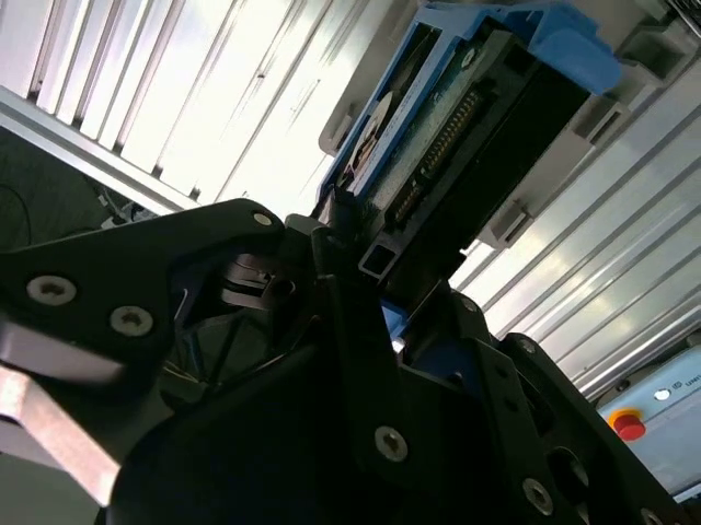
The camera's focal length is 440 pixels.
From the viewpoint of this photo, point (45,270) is 7 cm away.
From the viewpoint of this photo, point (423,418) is 8 cm away.
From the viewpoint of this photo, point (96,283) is 7 cm away.
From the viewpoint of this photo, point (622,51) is 34 cm away.
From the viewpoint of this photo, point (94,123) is 39 cm away.
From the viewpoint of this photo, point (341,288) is 10 cm away.
